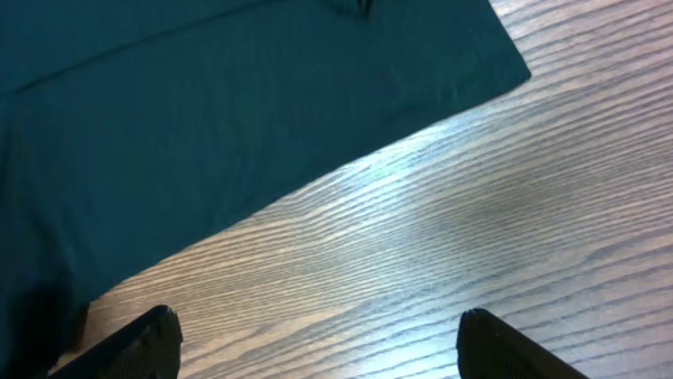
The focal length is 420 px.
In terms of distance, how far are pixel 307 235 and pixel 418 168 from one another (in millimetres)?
92

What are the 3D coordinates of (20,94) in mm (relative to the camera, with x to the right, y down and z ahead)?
(-276, -83, 350)

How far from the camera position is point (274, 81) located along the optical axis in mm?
295

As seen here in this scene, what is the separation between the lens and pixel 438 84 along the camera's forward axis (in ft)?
0.881

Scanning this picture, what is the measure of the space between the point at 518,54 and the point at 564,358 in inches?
7.59

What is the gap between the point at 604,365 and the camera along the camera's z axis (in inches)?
10.65

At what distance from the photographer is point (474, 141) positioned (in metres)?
0.269

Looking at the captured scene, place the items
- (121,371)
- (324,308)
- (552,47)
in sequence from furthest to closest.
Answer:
(324,308) → (552,47) → (121,371)

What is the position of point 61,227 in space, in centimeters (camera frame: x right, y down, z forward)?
(-24.3, 3.4, 36.2)

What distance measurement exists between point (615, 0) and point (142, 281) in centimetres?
38.6

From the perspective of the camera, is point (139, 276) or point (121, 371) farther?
point (139, 276)

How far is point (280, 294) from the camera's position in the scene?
12.59 inches

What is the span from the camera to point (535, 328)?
0.277 meters

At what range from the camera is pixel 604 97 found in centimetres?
24.8

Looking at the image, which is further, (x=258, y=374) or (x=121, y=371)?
(x=258, y=374)

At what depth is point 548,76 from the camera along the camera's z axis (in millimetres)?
253

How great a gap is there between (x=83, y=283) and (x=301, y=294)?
8.02 inches

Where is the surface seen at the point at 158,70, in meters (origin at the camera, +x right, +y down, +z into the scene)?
(-0.138, -0.091, 0.316)

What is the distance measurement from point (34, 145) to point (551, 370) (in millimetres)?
421

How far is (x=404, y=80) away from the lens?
10.75 inches

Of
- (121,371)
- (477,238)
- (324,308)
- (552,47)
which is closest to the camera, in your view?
(121,371)

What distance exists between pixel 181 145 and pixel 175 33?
84 millimetres

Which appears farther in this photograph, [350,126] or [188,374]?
[188,374]
